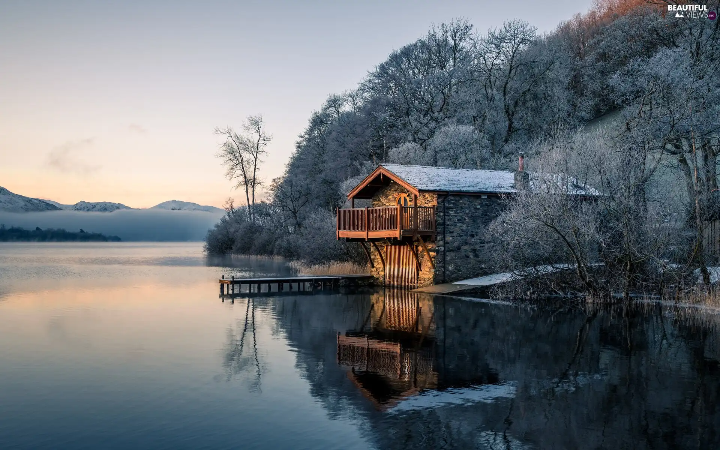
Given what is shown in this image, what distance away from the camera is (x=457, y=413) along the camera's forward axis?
9648mm

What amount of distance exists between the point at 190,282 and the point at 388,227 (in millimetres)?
13764

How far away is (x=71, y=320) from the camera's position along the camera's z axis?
20609mm

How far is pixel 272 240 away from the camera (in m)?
61.6

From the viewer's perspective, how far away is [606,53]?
2222 inches

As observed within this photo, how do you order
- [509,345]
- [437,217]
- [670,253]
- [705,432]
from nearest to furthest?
[705,432], [509,345], [670,253], [437,217]

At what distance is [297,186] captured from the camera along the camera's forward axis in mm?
57062

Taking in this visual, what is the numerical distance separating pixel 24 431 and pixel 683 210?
926 inches

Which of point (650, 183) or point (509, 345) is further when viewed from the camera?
point (650, 183)

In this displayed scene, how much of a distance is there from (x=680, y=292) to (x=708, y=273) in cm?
124

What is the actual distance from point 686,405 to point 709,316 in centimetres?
1140

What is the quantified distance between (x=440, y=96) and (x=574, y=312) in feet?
96.9

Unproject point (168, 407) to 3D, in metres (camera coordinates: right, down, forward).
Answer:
(-3.21, 3.05, 10.27)

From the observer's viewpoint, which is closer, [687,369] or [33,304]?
[687,369]

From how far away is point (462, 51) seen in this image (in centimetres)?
4859

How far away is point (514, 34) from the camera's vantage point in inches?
1837

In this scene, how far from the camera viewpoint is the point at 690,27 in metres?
37.1

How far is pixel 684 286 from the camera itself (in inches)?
872

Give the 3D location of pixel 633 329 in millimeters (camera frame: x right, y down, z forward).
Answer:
(7890, 3016, 17688)

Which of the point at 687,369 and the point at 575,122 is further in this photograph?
the point at 575,122

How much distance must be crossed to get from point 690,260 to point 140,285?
2672 cm

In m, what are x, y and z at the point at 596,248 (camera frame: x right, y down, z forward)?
(9.47, 0.94, 24.56)

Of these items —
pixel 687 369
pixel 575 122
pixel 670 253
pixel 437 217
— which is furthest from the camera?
pixel 575 122
